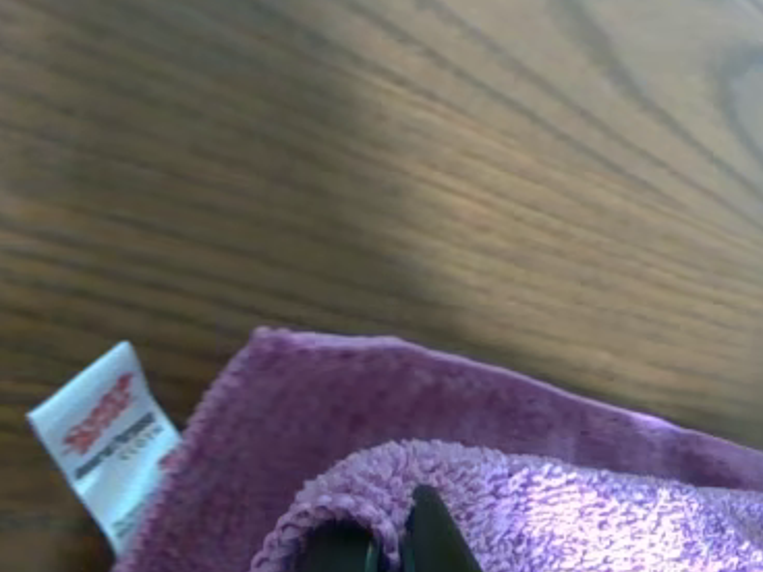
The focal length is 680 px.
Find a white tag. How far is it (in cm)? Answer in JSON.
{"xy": [106, 434], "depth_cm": 12.9}
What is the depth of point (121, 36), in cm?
13.7
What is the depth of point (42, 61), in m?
0.13
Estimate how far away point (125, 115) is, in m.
0.14
